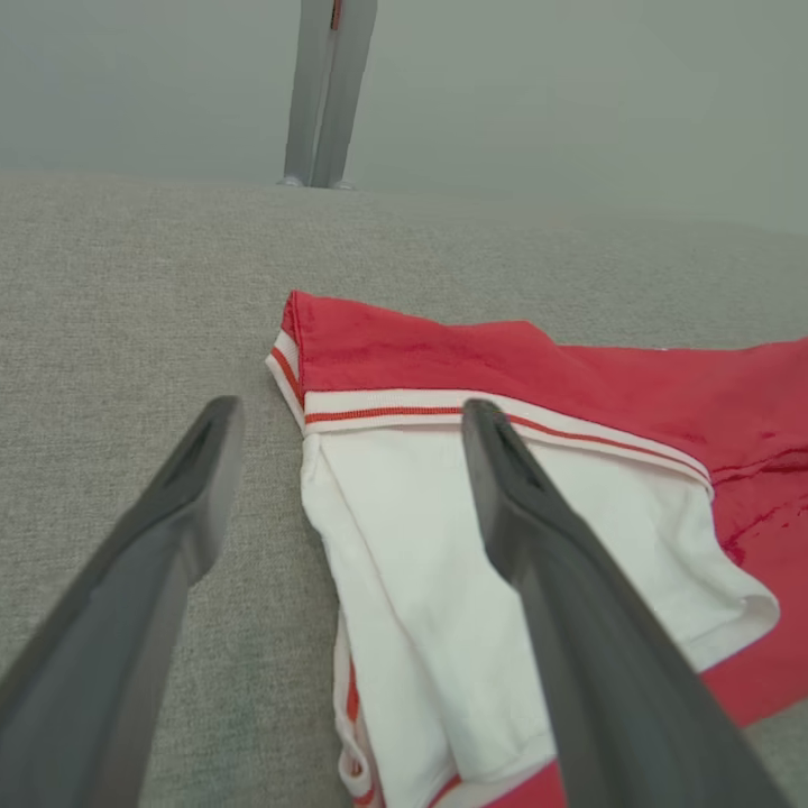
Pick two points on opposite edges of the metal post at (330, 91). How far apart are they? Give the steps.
True size: about 7.8 cm
Edges: (292, 88), (359, 95)
Size in the image = sqrt((359 - 292)^2 + (95 - 88)^2) = 67 px
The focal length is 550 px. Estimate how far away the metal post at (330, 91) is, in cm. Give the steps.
Distance from the camera = focal length * true size / size in the image = 550 * 7.8 / 67 = 64.0 cm
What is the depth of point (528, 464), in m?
0.087
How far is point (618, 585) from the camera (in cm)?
6.7
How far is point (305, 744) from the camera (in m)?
0.150
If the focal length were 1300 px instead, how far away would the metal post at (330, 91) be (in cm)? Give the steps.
Distance from the camera = focal length * true size / size in the image = 1300 * 7.8 / 67 = 151.3 cm
